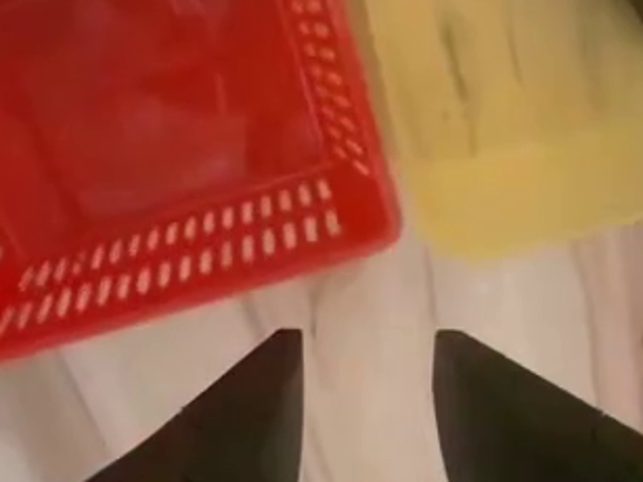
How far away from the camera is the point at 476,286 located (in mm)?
271

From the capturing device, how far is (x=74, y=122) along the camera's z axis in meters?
0.24

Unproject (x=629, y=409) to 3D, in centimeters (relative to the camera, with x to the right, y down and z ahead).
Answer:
(13.4, 7.3, 29.7)

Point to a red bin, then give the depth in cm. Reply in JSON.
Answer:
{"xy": [86, 120], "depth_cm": 23.6}

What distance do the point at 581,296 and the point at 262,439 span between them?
235 millimetres

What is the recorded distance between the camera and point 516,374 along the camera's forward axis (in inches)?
3.47

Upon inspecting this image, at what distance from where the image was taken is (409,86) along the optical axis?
24.0cm

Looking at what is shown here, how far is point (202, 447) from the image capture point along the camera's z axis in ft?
0.22

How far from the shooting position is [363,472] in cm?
29.9

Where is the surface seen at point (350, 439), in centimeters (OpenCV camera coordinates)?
(1.2, 8.5, 29.2)

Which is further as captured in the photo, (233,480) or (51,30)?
(51,30)

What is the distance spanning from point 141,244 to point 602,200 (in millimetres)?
151

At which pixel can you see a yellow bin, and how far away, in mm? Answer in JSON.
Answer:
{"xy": [618, 86], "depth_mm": 245}

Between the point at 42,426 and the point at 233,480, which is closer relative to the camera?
the point at 233,480

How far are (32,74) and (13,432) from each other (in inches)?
5.87

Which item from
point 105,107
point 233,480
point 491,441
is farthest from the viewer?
point 105,107

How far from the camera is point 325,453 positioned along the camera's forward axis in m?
0.29

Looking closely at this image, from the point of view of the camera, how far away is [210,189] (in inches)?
9.71

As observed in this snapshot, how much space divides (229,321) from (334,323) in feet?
0.14
